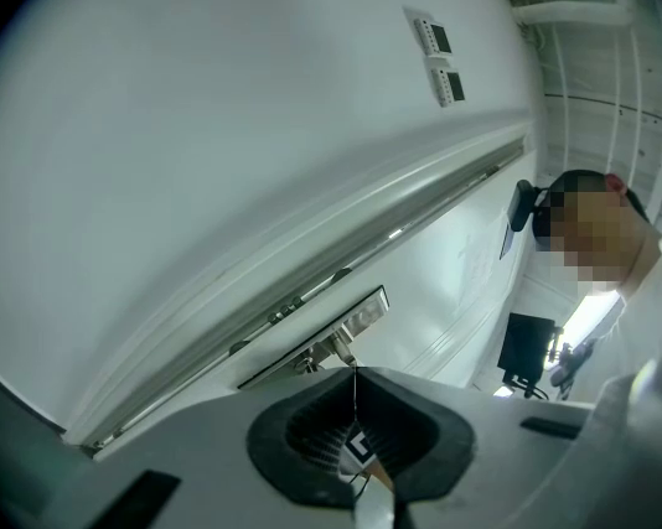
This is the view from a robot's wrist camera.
**How far is pixel column 269, row 290 located from pixel column 516, row 280? Measure in centimetres.**
~126.1 cm.

**Give the depth of pixel column 495, row 144 relative to the camera. Measure in centimetres.**
~33.3 cm.

**Seen from the camera, which is farther off, pixel column 507, row 176 or pixel column 208, row 366?**
Pixel column 507, row 176.

**Does pixel column 264, row 274 appear closer to the camera than pixel column 516, row 280 in this picture?**
Yes.

**What's the range from the camera to pixel column 371, row 102? Measure in centimetres.**
~23.0 cm.

**How much is the distance from pixel column 264, row 274 to pixel column 495, row 144? Measure in centimetres.**
~61.4 cm.

